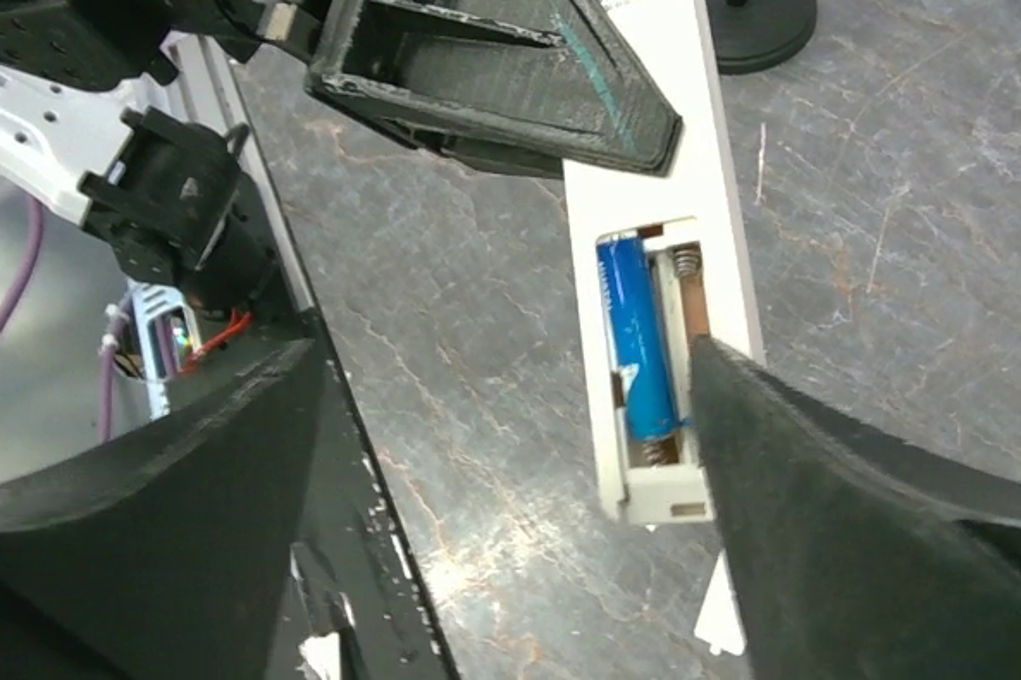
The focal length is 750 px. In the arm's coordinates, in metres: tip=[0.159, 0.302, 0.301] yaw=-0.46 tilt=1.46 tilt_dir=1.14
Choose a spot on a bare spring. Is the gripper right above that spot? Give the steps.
Bare spring: pixel (684, 267)
Going straight down, the gripper lands at: (629, 596)
Offset right in the image ~ 0.038 m
Offset up in the image ~ 0.019 m
Image right, in the arm's axes = (cos(yaw), sin(yaw)) = (cos(-0.46), sin(-0.46)) = (0.896, -0.444)
Image up, in the arm's axes = (-sin(yaw), cos(yaw)) = (0.444, 0.896)
Move = offset right * image right + offset up * image up = 0.038 * (0.896, -0.444) + 0.019 * (0.444, 0.896) = (0.042, 0.000) m
Target = tip + move = (0.159, 0.302) + (0.042, 0.000) = (0.201, 0.302) m
Length of the move = sqrt(0.042**2 + 0.000**2) = 0.042 m
Lined up (within 0.02 m)? 0.042 >= 0.02, so no
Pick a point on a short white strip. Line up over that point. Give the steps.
Short white strip: pixel (720, 629)
Going straight down, the gripper lands at: (629, 596)
Offset right in the image ~ 0.044 m
Offset up in the image ~ -0.016 m
Image right, in the arm's axes = (cos(yaw), sin(yaw)) = (cos(-0.46), sin(-0.46)) = (0.896, -0.444)
Image up, in the arm's axes = (-sin(yaw), cos(yaw)) = (0.444, 0.896)
Move = offset right * image right + offset up * image up = 0.044 * (0.896, -0.444) + (-0.016) * (0.444, 0.896) = (0.032, -0.034) m
Target = tip + move = (0.159, 0.302) + (0.032, -0.034) = (0.191, 0.268) m
Length of the move = sqrt(0.032**2 + (-0.034)**2) = 0.047 m
Lined up already (within 0.02 m)? 0.047 >= 0.02, so no
